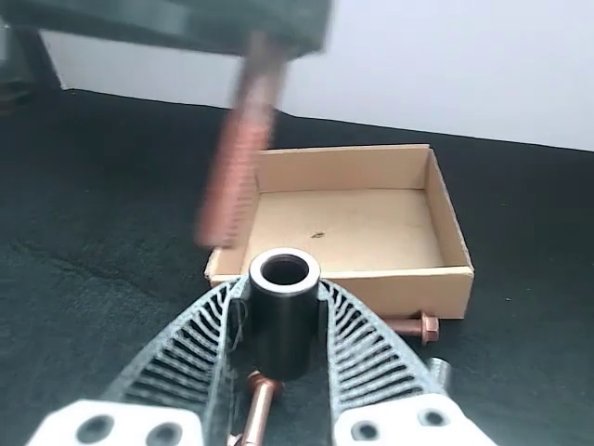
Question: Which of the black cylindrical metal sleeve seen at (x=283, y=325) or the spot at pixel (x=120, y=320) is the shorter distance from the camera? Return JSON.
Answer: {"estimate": "black cylindrical metal sleeve seen at (x=283, y=325)"}

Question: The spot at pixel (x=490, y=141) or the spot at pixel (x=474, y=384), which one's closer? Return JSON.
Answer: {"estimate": "spot at pixel (x=474, y=384)"}

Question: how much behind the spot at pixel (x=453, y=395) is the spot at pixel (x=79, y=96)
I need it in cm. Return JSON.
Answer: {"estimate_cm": 41.2}

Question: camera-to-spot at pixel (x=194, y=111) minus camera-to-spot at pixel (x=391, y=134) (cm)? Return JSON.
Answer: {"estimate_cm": 10.1}

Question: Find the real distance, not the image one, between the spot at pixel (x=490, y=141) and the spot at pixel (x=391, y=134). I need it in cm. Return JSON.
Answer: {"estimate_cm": 9.8}

